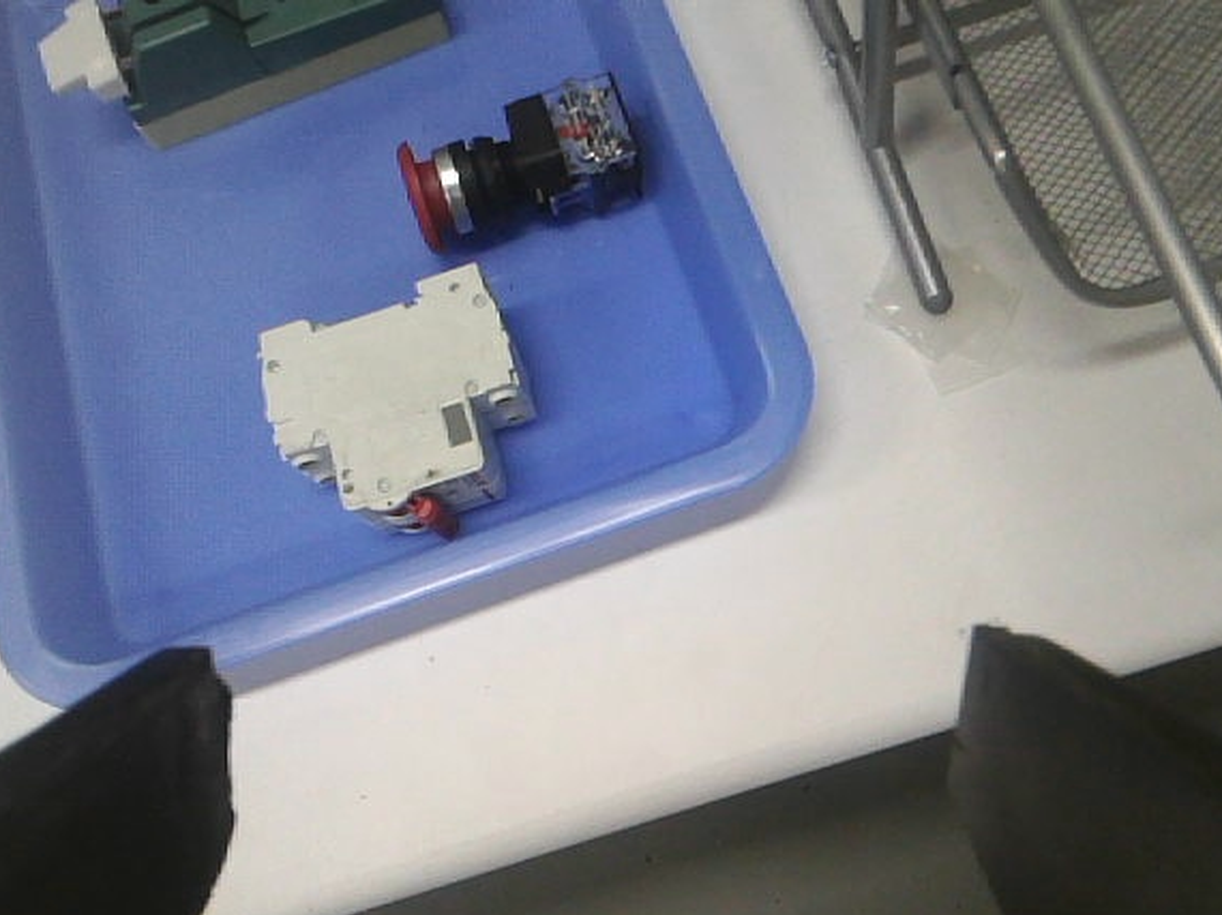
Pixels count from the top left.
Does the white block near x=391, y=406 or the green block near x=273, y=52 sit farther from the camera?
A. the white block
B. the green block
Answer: B. the green block
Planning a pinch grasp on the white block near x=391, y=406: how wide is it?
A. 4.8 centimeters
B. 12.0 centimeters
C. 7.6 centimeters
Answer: C. 7.6 centimeters
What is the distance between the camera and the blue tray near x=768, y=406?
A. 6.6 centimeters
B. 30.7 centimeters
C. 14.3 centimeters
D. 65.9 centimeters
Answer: B. 30.7 centimeters
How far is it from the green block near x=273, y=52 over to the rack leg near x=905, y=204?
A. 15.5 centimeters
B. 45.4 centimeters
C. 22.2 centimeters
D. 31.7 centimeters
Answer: C. 22.2 centimeters
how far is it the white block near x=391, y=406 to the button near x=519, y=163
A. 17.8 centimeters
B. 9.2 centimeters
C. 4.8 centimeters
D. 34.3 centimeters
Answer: B. 9.2 centimeters
